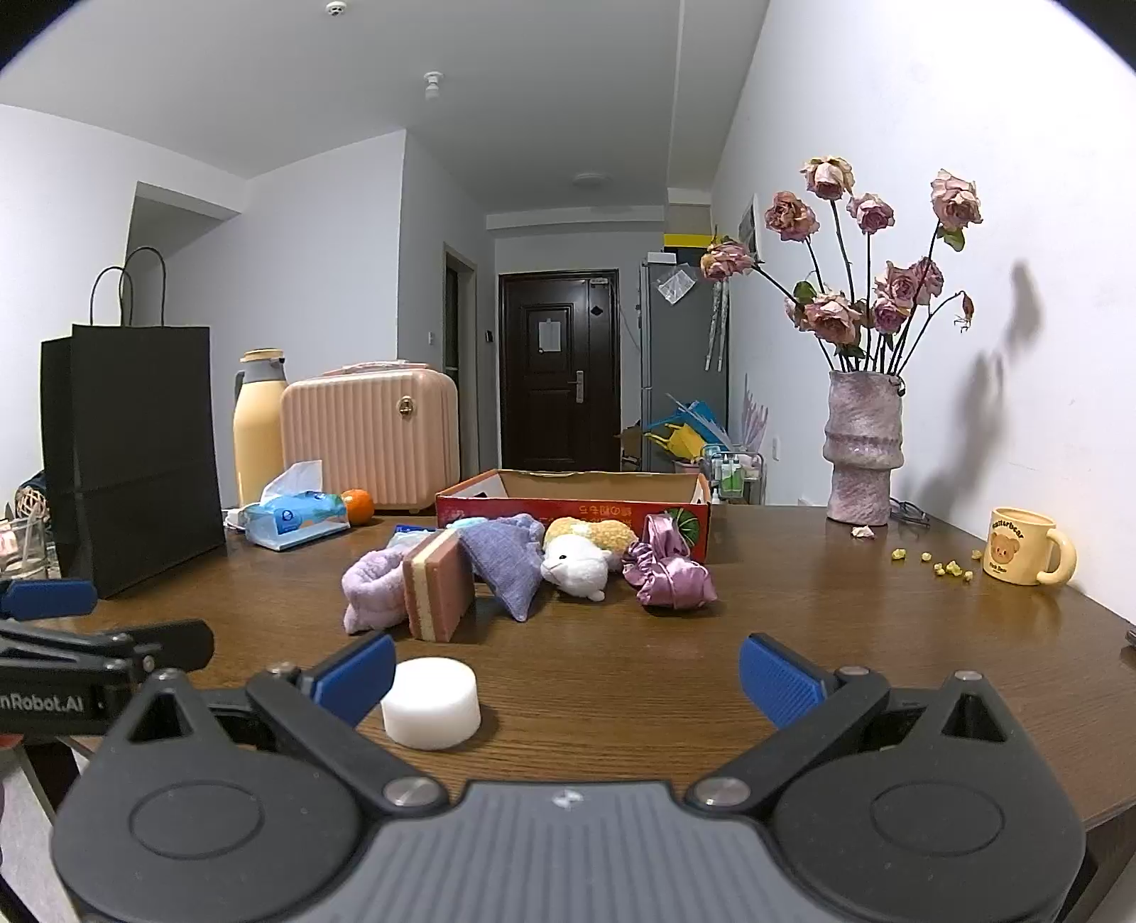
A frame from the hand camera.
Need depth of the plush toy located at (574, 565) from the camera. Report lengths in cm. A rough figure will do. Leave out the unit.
49
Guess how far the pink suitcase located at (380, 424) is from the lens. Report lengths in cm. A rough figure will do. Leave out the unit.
82
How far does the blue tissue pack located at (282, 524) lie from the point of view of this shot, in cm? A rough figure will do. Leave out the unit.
65
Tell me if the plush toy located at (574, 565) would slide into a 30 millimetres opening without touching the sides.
no
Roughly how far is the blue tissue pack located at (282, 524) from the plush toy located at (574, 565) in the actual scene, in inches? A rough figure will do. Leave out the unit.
17
